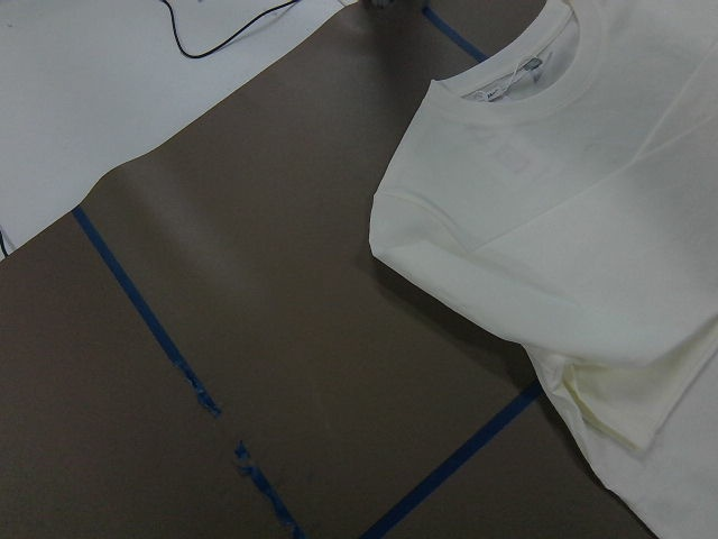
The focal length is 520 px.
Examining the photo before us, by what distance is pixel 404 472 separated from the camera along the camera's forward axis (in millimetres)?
385

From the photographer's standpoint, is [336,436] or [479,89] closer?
[336,436]

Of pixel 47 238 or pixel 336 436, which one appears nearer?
pixel 336 436

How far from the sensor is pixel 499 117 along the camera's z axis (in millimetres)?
479

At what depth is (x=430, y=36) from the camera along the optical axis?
52.4 centimetres

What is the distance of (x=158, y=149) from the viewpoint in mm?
517

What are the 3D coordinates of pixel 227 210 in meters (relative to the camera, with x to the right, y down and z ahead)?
(-0.122, -0.057, 0.483)

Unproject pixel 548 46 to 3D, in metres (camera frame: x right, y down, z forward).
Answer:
(0.181, -0.217, 0.500)

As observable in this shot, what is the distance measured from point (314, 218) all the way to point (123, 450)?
24.7cm

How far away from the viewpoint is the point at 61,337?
18.06 inches

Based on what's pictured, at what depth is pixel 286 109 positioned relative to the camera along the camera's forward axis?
1.687ft

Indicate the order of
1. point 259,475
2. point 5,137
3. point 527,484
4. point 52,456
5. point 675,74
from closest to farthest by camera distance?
1. point 527,484
2. point 259,475
3. point 52,456
4. point 675,74
5. point 5,137

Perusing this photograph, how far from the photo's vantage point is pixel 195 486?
1.314 feet

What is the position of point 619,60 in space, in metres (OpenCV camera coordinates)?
(0.242, -0.198, 0.485)

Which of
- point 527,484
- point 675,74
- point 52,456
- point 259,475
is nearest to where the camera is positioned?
point 527,484

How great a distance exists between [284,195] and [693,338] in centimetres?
35.3

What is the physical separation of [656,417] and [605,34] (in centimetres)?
35.4

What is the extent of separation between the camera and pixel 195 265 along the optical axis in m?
0.466

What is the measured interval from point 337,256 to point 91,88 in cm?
48.5

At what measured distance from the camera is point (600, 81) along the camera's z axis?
18.86 inches

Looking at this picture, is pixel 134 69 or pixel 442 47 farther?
pixel 134 69

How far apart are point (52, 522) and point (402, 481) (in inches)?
10.84

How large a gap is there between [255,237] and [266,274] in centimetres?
3.8
